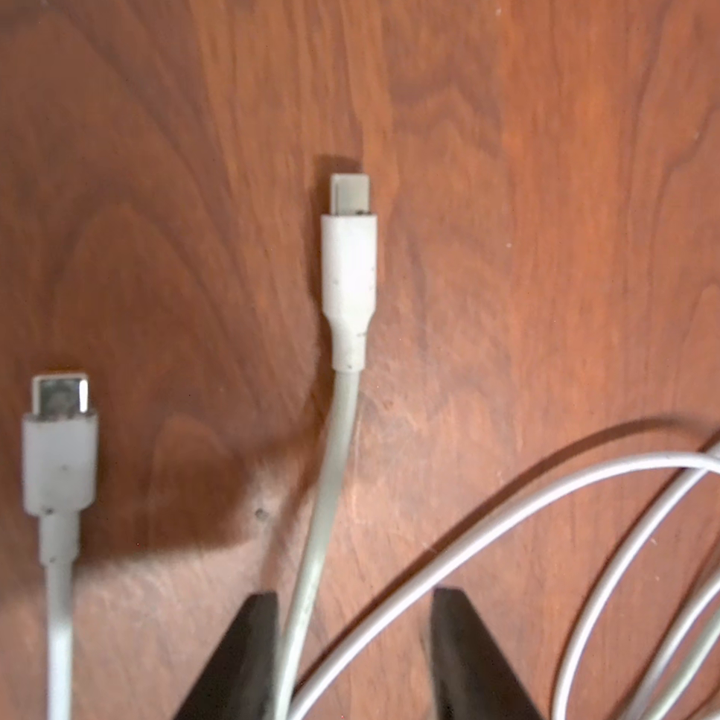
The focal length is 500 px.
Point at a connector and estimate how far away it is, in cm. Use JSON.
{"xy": [348, 228], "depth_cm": 9.5}
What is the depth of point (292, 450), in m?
0.109
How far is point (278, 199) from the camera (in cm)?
9.5
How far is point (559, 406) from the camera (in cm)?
13.7
